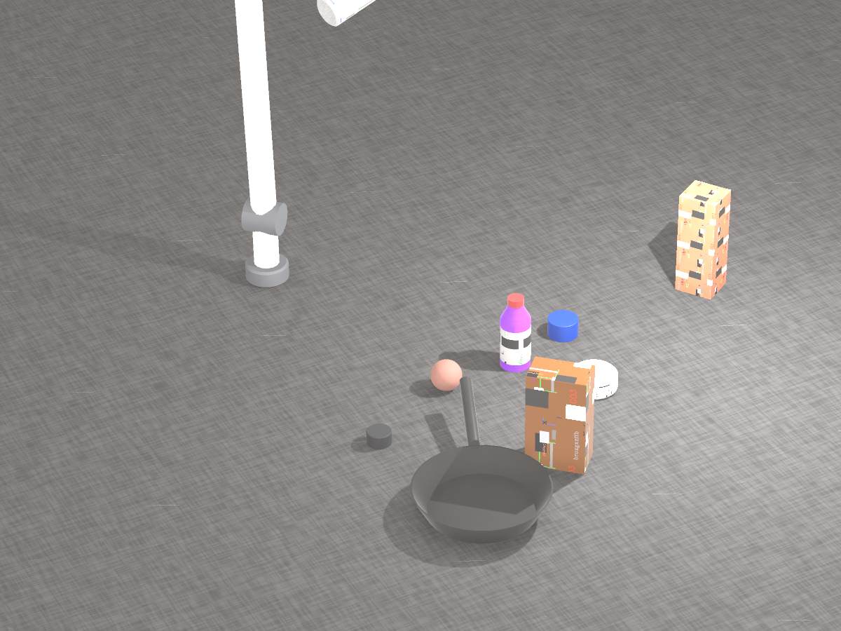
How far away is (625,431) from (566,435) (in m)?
0.177

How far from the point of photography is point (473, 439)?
4.762 m

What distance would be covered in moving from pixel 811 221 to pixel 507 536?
1186 millimetres

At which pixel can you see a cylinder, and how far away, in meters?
(563, 326), 5.076 meters

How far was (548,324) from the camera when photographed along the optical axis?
5.096 metres

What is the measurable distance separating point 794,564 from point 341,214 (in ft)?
4.448

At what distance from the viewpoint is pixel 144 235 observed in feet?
17.802

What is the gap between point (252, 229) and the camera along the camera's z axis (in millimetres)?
5209

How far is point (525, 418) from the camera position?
4724 millimetres

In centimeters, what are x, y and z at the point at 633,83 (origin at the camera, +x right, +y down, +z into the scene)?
(45.4, -49.3, 591.8)

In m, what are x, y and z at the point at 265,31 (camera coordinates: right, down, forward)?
(-0.341, -0.628, 6.141)

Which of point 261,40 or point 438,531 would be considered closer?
point 438,531

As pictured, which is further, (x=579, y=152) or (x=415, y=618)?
(x=579, y=152)

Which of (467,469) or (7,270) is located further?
(7,270)

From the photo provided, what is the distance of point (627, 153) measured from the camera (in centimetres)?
567.1

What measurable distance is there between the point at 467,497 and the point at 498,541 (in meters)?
0.129

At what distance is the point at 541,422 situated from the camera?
15.485 feet

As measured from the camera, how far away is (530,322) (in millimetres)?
4983
